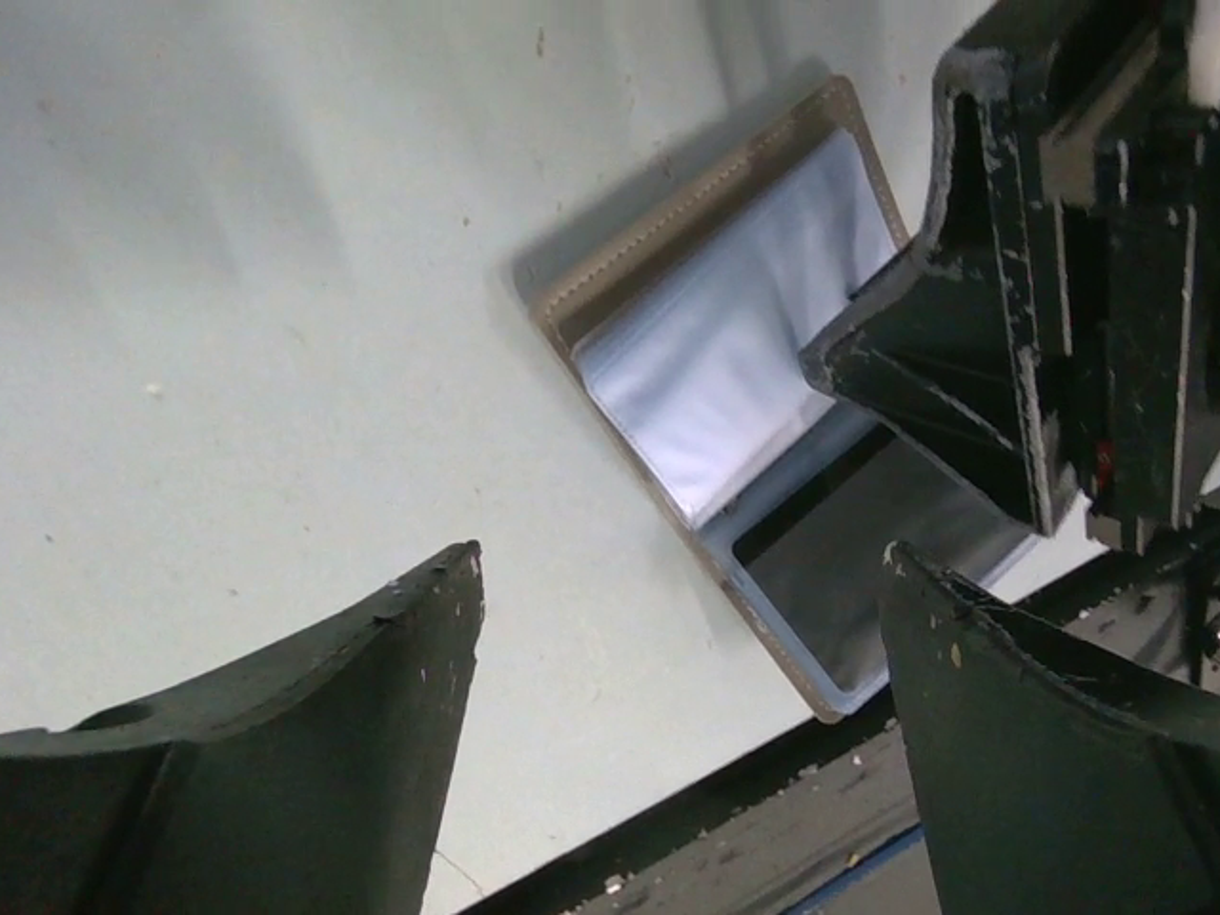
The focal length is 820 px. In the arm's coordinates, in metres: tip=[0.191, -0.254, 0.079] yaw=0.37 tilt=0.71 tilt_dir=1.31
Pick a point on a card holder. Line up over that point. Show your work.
Card holder: at (677, 323)
Going straight down, the gripper lands at: (554, 454)
Offset right in the image ≈ 0.029 m
Offset up in the image ≈ 0.034 m
Image right, in the arm's axes = (cos(yaw), sin(yaw)) = (cos(0.37), sin(0.37)) = (0.932, 0.362)
Image up, in the arm's axes = (-sin(yaw), cos(yaw)) = (-0.362, 0.932)
Move = offset right × image right + offset up × image up = 0.029 × (0.932, 0.362) + 0.034 × (-0.362, 0.932) = (0.015, 0.042) m
New position = tip + move = (0.191, -0.254) + (0.015, 0.042) = (0.206, -0.212) m
Length of the move = √(0.015² + 0.042²) = 0.045 m
Lined up before moving (within 0.02 m)? 0.045 ≥ 0.02, so no
